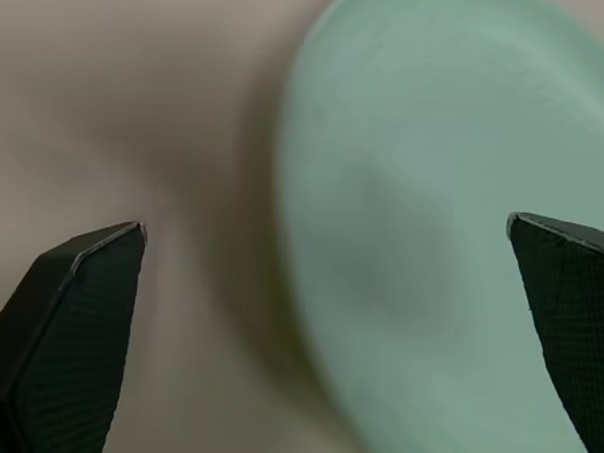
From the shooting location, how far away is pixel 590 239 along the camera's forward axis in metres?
0.08

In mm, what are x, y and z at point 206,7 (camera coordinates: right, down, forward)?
(-28, -63, 147)

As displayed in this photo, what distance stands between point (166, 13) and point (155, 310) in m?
0.08

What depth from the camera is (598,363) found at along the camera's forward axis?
78mm

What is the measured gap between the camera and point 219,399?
0.11m

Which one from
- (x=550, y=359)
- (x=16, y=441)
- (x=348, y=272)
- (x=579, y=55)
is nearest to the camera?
(x=16, y=441)

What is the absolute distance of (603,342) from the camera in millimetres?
76

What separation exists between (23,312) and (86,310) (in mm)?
10

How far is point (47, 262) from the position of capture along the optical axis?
0.237 feet

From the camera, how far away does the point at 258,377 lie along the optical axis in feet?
0.38

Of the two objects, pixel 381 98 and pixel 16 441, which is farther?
pixel 381 98

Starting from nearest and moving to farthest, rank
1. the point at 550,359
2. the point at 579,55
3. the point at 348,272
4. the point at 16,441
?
the point at 16,441, the point at 550,359, the point at 348,272, the point at 579,55

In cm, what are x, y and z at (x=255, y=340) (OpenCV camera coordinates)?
(-1.1, 2.6, 11.9)

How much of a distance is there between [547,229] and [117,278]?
0.240 ft

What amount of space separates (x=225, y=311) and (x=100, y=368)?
43mm

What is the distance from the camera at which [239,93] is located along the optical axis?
0.14 meters

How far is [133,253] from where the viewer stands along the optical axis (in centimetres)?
9.3

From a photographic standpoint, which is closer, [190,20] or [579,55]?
[190,20]

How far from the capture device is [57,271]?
7.0 centimetres

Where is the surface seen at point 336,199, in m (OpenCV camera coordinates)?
(0.009, -0.007, 0.138)

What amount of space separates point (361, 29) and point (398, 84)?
0.02 m
